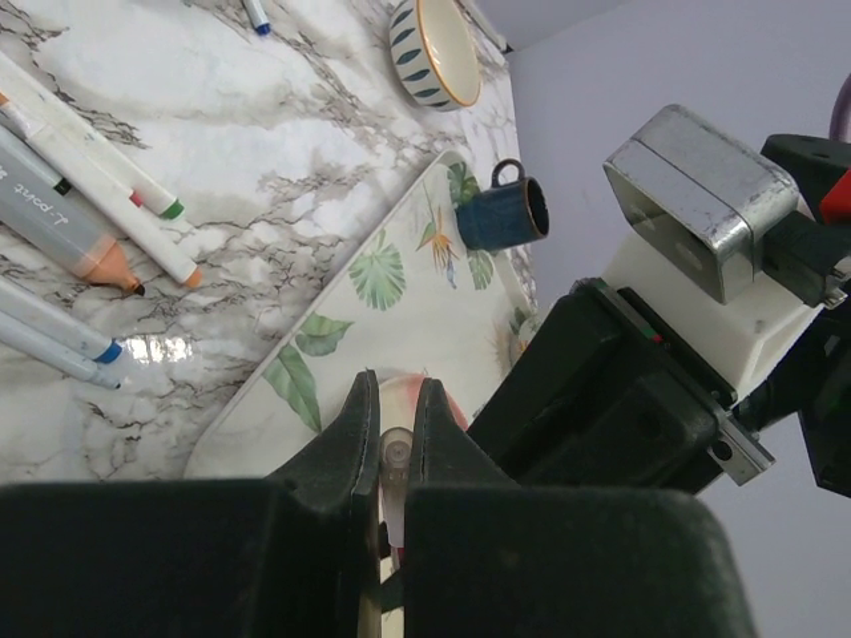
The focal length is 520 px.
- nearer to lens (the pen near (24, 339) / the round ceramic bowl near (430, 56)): The pen.
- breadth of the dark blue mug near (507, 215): 3.6 inches.
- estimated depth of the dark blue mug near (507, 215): 20.1 inches.
